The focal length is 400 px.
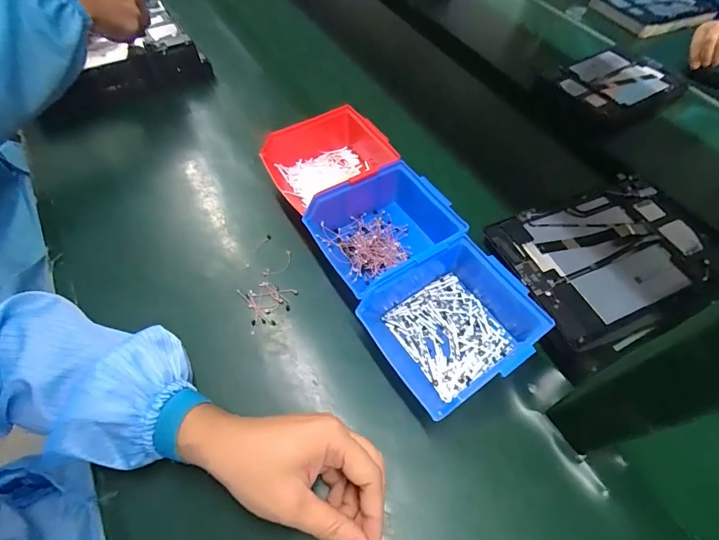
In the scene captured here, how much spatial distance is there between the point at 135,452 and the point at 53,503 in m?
0.205

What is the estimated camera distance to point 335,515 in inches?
10.89

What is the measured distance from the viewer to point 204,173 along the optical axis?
1.761ft

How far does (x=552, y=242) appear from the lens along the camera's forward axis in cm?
43.2

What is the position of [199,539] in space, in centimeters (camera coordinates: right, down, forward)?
(-12.3, 20.6, 31.8)

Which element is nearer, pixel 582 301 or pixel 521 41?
pixel 582 301

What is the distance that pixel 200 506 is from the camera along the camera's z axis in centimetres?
32.6

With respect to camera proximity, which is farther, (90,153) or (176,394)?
(90,153)

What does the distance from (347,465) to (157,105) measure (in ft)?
1.922

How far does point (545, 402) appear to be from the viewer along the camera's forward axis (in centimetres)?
37.7

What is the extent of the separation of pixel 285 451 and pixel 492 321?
24.4 cm

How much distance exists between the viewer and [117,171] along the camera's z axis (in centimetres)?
56.2

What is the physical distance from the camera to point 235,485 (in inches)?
10.88

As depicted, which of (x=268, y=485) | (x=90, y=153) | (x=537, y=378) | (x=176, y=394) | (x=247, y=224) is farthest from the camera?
(x=90, y=153)

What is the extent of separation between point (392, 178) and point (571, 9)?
874 mm

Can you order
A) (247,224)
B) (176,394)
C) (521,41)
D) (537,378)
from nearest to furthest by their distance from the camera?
(176,394) → (537,378) → (247,224) → (521,41)

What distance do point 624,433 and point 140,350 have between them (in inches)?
14.29

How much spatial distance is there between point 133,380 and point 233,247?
0.623 feet

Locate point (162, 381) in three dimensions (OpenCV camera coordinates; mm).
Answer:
(-151, 84, 311)

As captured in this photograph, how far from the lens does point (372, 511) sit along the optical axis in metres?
0.281

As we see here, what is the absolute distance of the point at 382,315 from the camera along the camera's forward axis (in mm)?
410

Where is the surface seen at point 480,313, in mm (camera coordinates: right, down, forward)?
(127, 45, 418)

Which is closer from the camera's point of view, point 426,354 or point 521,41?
point 426,354
